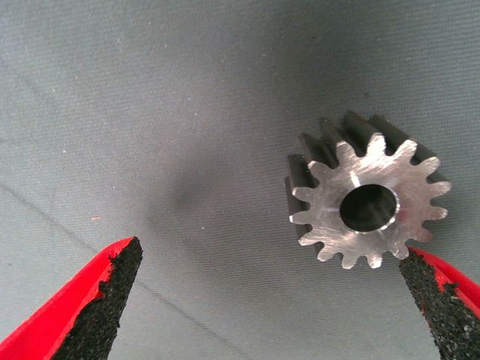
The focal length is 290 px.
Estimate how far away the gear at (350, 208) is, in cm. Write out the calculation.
Actual size ≈ 4.0 cm
Endpoints: (318, 258), (402, 133)
Size in the image = √((402 - 318)² + (258 - 133)²) = 151 px
Distance = focal length · actual size / size in the image = 290 · 4.0 / 151 = 7.7 cm
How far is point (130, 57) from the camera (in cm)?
8.5
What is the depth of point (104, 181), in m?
0.10
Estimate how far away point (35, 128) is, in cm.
9.5
